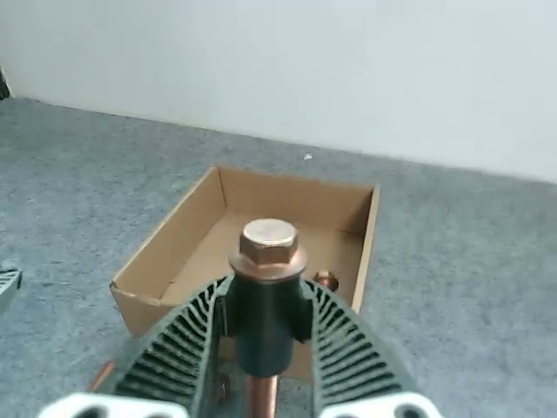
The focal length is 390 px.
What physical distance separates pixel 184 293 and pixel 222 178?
0.378ft

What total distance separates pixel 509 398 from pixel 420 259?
0.403 ft

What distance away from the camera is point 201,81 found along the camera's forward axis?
52.1 centimetres

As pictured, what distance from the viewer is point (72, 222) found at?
1.279 ft

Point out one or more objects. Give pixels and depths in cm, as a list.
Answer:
- pale wall (347, 62): 43.7 cm

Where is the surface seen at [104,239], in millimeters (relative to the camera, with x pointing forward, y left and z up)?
(367, 171, -28)

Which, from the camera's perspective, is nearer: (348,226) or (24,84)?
(348,226)

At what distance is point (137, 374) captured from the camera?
0.080 m

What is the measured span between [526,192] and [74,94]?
64.7cm

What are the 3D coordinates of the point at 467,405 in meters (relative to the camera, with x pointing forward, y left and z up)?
(0.233, -0.106, -0.116)

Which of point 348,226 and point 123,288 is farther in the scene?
point 348,226

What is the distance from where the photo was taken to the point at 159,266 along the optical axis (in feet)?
0.970

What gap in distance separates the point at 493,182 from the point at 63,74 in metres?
0.623

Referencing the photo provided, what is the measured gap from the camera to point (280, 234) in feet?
0.329

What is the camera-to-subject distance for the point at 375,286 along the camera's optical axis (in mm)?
310

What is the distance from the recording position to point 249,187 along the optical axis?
0.378 meters

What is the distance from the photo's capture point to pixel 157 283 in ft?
0.972

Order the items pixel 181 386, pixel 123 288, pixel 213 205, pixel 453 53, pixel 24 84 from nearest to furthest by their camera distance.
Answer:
pixel 181 386, pixel 123 288, pixel 213 205, pixel 453 53, pixel 24 84
